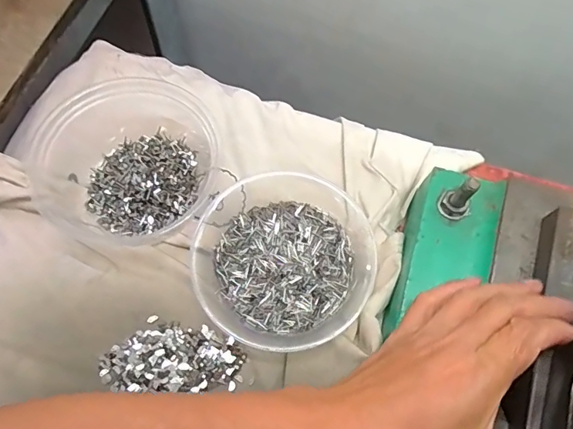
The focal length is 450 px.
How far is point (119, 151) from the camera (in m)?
0.329
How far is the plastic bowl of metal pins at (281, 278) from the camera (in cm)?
32.4
